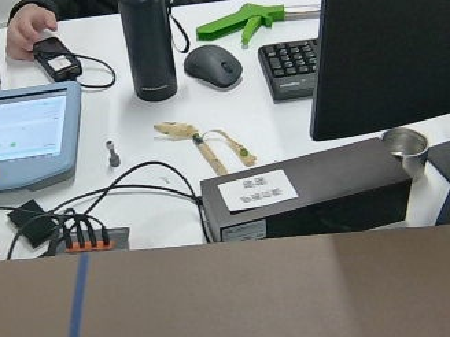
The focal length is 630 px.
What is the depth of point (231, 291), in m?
0.59
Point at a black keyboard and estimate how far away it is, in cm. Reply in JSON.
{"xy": [287, 60], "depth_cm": 100.3}
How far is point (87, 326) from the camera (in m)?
0.58
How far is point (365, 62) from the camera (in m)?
0.61
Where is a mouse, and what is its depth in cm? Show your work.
Pixel: (211, 63)
Opposite edges: (189, 54), (240, 77)
Span in the image = sqrt((240 - 189)^2 + (77 - 54)^2) = 56 px
True span: about 9.4 cm
Depth = focal length * true span / span in the image = 630 * 9.4 / 56 = 105.8 cm
